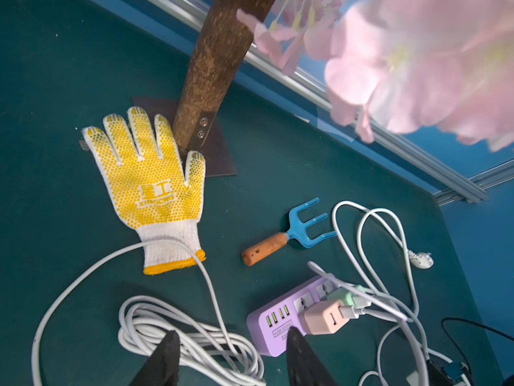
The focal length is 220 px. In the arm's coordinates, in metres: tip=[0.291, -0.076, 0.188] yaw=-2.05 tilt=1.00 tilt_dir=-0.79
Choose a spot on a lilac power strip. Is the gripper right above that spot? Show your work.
Lilac power strip: pixel (270, 322)
Where the gripper would land: (163, 328)
Error right in the picture ≈ 0.121 m
Error up in the picture ≈ 0.005 m
Picture right, in the arm's axes = (cos(yaw), sin(yaw)) = (cos(-2.05), sin(-2.05)) = (-0.461, -0.887)
Picture up, in the arm's axes = (-sin(yaw), cos(yaw)) = (0.887, -0.461)
Move = error right × picture right + error up × picture up = 0.121 × (-0.461, -0.887) + 0.005 × (0.887, -0.461) = (-0.051, -0.110) m
Target = tip + move = (0.291, -0.076) + (-0.051, -0.110) = (0.240, -0.186) m
Distance to move = √((-0.051)² + (-0.110)²) = 0.121 m
Lined up (within 0.02 m)? 0.121 ≥ 0.02, so no
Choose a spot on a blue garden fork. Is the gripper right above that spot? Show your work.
Blue garden fork: pixel (257, 252)
Where the gripper would land: (163, 328)
Error right in the picture ≈ 0.113 m
Error up in the picture ≈ 0.088 m
Picture right, in the arm's axes = (cos(yaw), sin(yaw)) = (cos(-2.05), sin(-2.05)) = (-0.461, -0.887)
Picture up, in the arm's axes = (-sin(yaw), cos(yaw)) = (0.887, -0.461)
Move = error right × picture right + error up × picture up = 0.113 × (-0.461, -0.887) + 0.088 × (0.887, -0.461) = (0.026, -0.141) m
Target = tip + move = (0.291, -0.076) + (0.026, -0.141) = (0.317, -0.217) m
Distance to move = √(0.026² + (-0.141)²) = 0.143 m
Lined up (within 0.02 m)? 0.143 ≥ 0.02, so no
